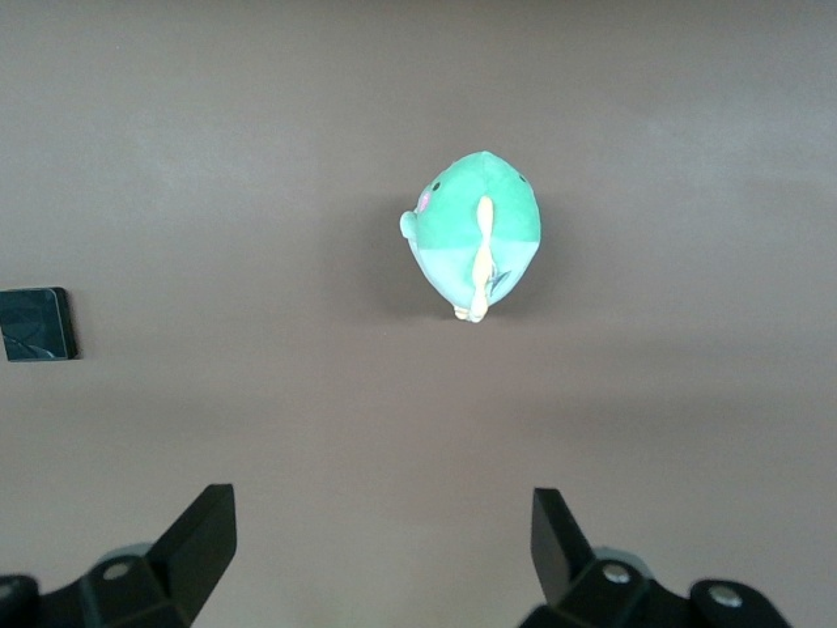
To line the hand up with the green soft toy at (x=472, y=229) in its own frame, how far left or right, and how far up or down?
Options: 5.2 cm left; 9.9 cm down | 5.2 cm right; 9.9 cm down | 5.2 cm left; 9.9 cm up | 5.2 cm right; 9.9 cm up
5.2 cm right; 9.9 cm up
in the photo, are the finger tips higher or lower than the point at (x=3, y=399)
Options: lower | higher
lower
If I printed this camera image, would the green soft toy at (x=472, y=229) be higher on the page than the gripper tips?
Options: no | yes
yes
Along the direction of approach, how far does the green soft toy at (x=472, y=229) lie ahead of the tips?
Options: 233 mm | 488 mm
233 mm
